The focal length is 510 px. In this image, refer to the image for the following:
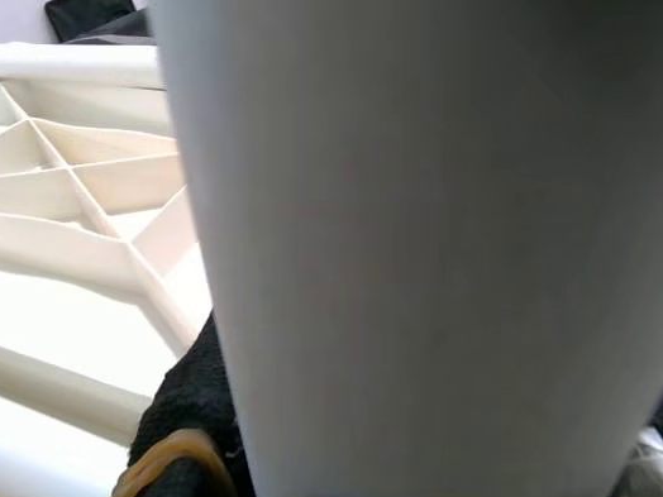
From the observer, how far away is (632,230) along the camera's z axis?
0.149 feet

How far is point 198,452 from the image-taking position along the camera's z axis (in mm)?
62

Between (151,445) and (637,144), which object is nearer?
(637,144)

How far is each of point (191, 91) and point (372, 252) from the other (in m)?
0.024

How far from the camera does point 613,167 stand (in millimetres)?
43

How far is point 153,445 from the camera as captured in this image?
6.3 centimetres

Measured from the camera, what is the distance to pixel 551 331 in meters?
0.050

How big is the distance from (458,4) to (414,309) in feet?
0.088

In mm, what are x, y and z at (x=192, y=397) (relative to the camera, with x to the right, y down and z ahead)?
(-18, 19, 65)

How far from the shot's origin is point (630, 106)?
0.041 metres

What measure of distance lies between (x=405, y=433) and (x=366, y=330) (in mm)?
14

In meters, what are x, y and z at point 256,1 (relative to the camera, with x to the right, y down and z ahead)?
(-0.006, -0.020, 0.042)

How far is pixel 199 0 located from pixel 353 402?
0.141ft

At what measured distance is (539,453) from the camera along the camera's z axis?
0.059 m

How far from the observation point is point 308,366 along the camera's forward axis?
0.187 ft

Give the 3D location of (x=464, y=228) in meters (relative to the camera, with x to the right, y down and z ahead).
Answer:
(0.012, -0.002, 0.045)

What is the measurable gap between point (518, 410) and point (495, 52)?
0.037 metres

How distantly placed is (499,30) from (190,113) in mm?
31

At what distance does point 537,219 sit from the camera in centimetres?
4.5
